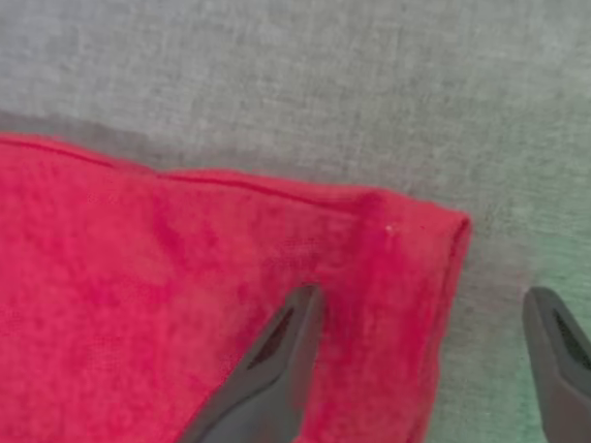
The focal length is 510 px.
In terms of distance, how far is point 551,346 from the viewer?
0.082 meters

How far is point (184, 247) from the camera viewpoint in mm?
111

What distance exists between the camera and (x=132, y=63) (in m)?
0.119

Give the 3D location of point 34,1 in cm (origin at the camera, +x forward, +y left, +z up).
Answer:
(12.4, 5.6, 4.8)

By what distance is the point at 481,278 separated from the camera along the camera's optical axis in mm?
106

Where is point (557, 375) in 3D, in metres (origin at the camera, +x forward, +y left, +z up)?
(0.077, -0.042, -0.026)

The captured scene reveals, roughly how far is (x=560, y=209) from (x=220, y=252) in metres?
0.073

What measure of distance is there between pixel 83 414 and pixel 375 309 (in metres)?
0.063

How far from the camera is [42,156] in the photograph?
0.385ft

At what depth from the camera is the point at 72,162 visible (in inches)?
4.55

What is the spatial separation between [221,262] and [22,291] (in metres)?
0.042

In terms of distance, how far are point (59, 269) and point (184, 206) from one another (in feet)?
0.095

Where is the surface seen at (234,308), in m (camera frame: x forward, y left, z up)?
(0.109, 0.012, -0.018)

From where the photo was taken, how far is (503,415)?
4.17 inches

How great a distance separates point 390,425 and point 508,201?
0.179 ft

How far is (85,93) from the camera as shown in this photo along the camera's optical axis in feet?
0.396

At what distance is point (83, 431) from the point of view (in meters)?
0.115

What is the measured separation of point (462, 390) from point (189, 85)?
0.089m
